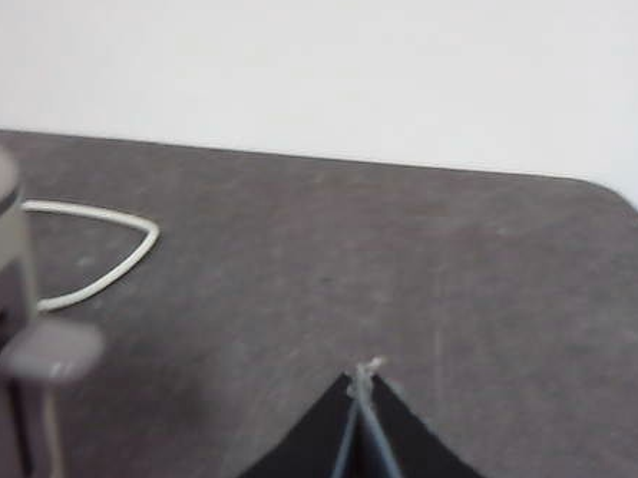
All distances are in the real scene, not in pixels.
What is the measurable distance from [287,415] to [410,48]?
18.50 inches

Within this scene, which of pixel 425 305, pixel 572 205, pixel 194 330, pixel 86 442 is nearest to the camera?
pixel 86 442

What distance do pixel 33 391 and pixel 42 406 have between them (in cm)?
1.2

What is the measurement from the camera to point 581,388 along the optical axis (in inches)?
16.83

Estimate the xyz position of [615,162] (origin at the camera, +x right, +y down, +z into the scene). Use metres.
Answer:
(0.364, -0.094, 0.775)

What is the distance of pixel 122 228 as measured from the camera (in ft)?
1.853

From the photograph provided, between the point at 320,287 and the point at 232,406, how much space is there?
0.148m

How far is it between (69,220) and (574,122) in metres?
0.556

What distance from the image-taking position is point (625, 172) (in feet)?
2.563

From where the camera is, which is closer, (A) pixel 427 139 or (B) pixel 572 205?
(B) pixel 572 205

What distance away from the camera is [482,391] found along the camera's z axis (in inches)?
16.40

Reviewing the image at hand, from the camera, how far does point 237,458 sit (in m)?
0.352

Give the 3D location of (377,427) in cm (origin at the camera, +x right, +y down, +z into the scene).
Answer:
(1.0, 3.1, 10.4)

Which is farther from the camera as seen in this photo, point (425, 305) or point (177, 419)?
point (425, 305)

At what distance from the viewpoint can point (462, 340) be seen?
0.465m

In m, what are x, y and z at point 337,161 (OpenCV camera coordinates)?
(0.022, -0.091, 0.758)

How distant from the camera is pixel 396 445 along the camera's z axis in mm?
96

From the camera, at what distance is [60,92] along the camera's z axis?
2.397 feet

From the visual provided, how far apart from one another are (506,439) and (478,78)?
0.466 meters

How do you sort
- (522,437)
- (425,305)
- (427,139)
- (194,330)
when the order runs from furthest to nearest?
(427,139) > (425,305) > (194,330) > (522,437)

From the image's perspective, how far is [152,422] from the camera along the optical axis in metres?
0.370

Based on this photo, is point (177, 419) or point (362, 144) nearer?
point (177, 419)
